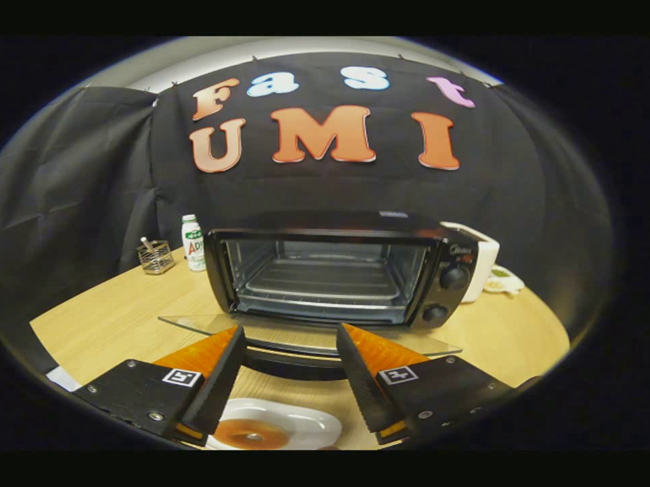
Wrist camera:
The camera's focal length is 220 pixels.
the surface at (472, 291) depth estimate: 37.3 centimetres.
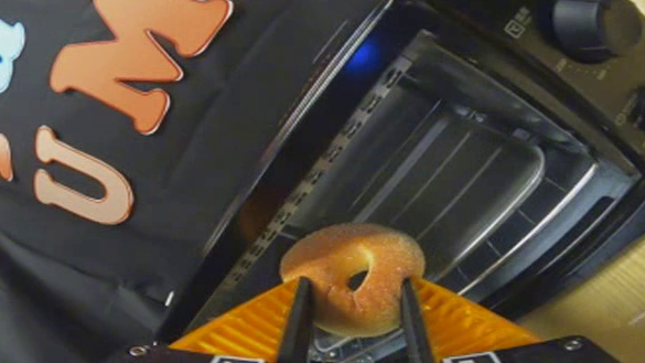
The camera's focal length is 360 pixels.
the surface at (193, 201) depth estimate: 65.9 centimetres.
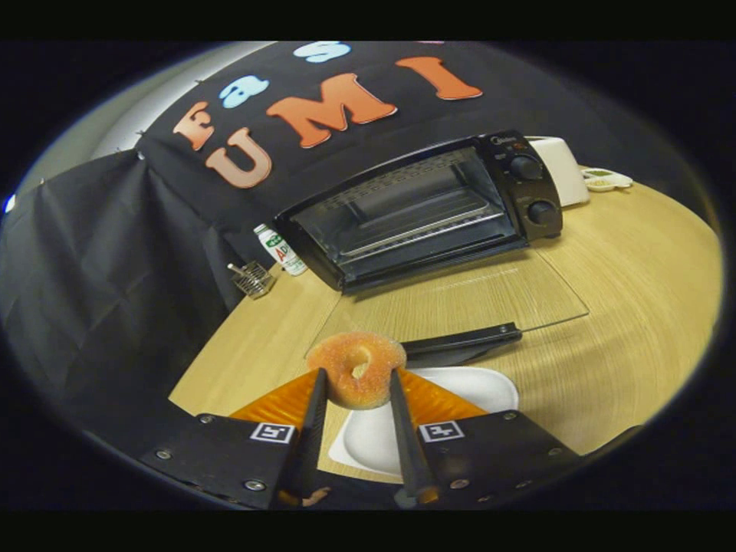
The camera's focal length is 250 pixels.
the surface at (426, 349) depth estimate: 20.3 centimetres.
